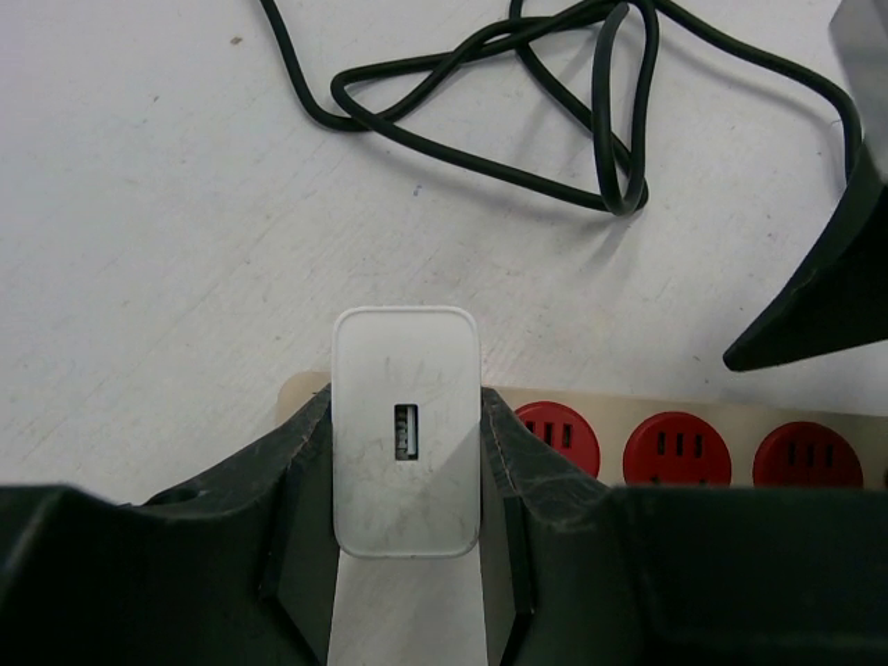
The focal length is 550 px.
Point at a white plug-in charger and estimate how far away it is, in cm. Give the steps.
Pixel: (405, 378)
Edge pixels: (405, 308), (405, 555)
Size in the image = 555 - 308 = 247 px
True size ≈ 5.2 cm
Depth = focal length · true size / size in the image = 550 · 5.2 / 247 = 11.6 cm
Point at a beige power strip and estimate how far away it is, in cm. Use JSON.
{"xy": [744, 426], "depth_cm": 19.4}
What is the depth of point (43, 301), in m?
0.236
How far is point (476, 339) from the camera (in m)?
0.121
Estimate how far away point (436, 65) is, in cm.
29.2
